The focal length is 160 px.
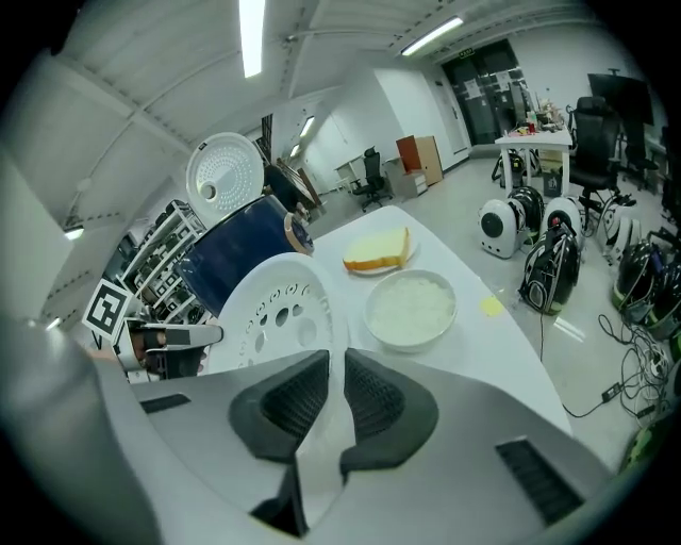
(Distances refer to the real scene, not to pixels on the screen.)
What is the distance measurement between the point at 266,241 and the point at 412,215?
7.385 ft

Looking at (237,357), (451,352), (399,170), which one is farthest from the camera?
(399,170)

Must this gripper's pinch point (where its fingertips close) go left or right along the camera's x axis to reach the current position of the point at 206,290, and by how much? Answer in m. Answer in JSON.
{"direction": "left", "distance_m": 0.211}

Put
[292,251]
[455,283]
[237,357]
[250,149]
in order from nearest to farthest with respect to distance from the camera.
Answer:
[237,357] → [455,283] → [292,251] → [250,149]

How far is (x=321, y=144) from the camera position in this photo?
13.261ft

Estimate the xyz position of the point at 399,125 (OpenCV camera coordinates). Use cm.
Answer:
(107.6, -254.2, 214.0)

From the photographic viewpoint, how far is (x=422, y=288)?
17.1 centimetres

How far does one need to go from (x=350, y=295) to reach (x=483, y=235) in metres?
1.287

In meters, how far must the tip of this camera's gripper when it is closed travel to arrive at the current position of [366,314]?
0.078

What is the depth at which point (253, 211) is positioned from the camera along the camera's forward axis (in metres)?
0.245

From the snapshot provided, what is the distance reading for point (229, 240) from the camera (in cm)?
22.2

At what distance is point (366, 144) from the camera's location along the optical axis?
9.928ft

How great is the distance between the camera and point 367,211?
9.768ft

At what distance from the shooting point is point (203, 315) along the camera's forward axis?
2.527m

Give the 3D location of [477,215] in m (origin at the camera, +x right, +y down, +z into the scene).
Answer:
(1.501, -0.591, 1.365)

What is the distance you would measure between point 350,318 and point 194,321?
11.868 ft

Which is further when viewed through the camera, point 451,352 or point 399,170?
point 399,170

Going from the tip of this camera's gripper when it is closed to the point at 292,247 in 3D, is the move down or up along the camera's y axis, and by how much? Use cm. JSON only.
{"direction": "up", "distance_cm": 9.6}

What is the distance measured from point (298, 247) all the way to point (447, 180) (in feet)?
11.353

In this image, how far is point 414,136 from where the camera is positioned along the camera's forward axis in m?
2.248

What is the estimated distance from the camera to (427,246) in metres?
0.279

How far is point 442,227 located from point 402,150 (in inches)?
75.57

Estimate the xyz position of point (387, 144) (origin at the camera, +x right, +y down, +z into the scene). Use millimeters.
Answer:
(977, -2475, 2607)

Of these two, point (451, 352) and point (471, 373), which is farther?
point (451, 352)

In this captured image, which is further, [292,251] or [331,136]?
[331,136]

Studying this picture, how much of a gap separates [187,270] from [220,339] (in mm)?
130

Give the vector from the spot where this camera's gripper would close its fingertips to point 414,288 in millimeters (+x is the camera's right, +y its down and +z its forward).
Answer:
(96, -31, 70)
